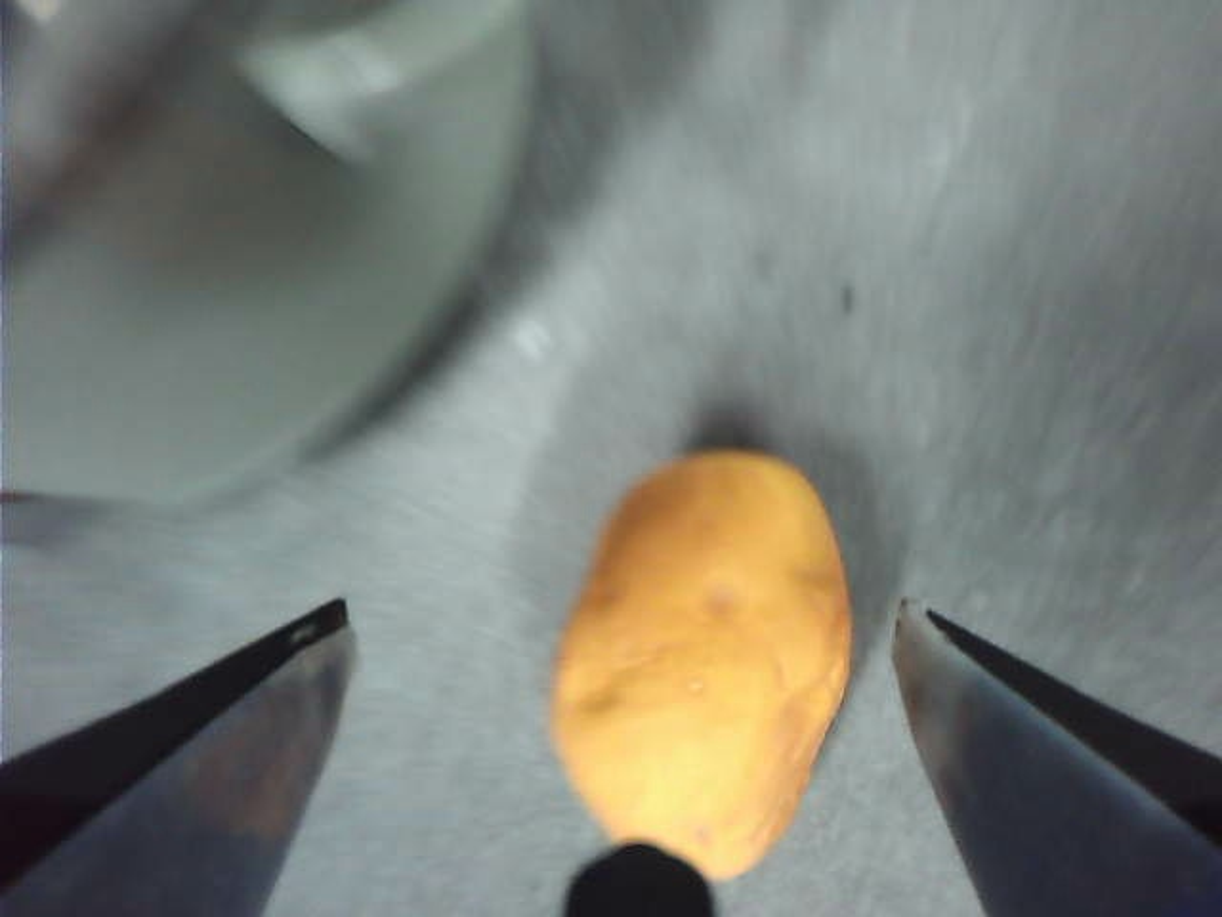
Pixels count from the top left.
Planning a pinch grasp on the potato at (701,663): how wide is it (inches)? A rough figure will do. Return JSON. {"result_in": 2}
